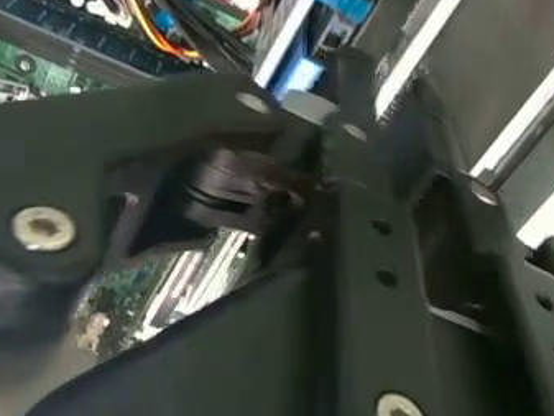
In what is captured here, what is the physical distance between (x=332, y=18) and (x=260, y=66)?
0.037 m

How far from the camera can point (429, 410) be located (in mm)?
69

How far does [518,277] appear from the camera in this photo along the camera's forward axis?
0.098 m

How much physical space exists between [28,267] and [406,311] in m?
0.043

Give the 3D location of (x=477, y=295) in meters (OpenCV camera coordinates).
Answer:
(0.032, 0.014, 0.104)

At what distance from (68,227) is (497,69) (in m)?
0.241

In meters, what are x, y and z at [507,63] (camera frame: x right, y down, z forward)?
(0.099, -0.062, 0.267)

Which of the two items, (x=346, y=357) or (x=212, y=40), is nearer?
(x=346, y=357)

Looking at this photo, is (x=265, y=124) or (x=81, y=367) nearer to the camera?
(x=81, y=367)

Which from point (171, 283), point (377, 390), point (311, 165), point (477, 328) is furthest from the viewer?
point (171, 283)

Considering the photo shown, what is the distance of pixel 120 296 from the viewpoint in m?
0.470

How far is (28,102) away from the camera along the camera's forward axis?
0.089 metres

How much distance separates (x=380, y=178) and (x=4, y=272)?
0.063m

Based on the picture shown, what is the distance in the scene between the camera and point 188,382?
0.070 m

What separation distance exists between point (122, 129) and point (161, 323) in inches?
12.40

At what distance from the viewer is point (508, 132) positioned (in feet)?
0.686

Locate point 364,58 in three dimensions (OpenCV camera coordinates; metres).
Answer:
(0.021, -0.036, 0.153)

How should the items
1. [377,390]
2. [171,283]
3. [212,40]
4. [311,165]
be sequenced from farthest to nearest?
[171,283] → [212,40] → [311,165] → [377,390]

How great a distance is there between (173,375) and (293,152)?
0.053m

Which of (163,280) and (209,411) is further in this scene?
(163,280)

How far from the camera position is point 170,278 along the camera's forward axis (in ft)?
1.229

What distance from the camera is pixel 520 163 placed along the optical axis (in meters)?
0.210

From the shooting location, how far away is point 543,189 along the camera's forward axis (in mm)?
215
